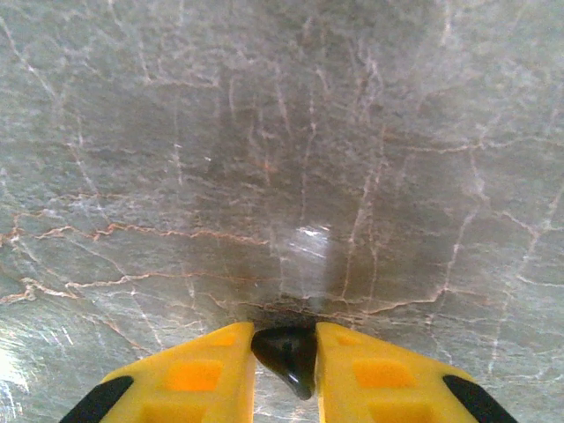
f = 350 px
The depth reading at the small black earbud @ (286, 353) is 0.087 metres.
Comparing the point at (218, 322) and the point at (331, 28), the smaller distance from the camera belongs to the point at (331, 28).
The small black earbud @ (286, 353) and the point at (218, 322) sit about 0.021 metres from each other.
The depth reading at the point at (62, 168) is 0.071 metres.
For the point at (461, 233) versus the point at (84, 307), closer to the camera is the point at (461, 233).
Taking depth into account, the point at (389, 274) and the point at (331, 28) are 0.052 metres apart.
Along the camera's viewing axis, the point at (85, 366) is 0.114 metres out.
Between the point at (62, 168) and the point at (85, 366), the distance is 0.077 metres.
